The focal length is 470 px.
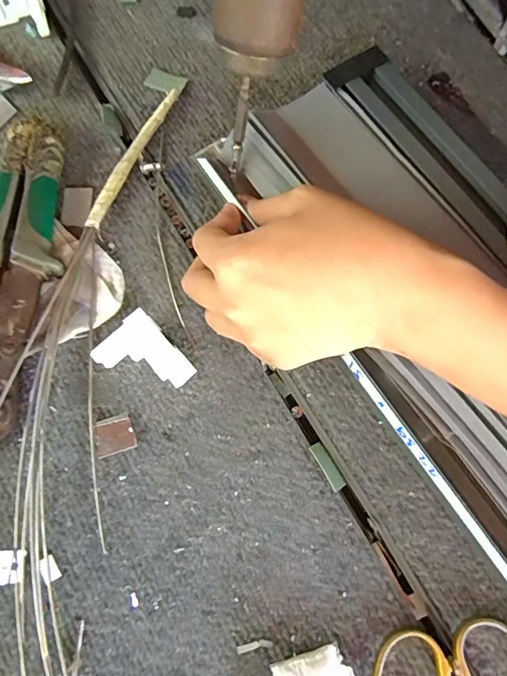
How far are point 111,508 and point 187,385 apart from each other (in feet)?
0.253

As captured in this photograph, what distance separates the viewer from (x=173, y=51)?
1.134 ft

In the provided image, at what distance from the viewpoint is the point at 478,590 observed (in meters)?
0.235

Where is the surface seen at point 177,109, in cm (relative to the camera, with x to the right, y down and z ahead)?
(-5.2, -15.3, 32.8)

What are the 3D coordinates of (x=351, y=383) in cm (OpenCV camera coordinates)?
(5.5, 2.6, 26.7)

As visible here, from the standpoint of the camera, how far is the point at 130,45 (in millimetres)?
347

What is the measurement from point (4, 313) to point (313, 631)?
0.234 meters

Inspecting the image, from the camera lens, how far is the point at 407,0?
1.192 feet

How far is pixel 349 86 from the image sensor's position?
30.5 cm

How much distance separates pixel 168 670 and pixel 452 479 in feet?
0.563

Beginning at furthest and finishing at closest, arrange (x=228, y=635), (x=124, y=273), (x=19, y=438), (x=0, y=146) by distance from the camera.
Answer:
(x=0, y=146)
(x=124, y=273)
(x=19, y=438)
(x=228, y=635)

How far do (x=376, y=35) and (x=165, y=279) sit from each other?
235mm

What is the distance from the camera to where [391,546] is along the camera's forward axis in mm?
241

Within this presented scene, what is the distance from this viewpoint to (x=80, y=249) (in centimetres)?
28.4

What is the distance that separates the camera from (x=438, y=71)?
1.121ft

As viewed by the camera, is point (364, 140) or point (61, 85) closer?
point (364, 140)

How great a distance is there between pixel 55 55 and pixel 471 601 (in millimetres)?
426

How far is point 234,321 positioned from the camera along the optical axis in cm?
23.0

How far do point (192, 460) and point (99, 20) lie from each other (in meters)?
0.319

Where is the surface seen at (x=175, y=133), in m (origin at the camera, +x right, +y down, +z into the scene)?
(-0.052, -0.135, 0.321)

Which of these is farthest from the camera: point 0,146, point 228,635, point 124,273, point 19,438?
point 0,146

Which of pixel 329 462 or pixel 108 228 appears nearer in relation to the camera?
pixel 329 462

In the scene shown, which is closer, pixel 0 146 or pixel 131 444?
pixel 131 444
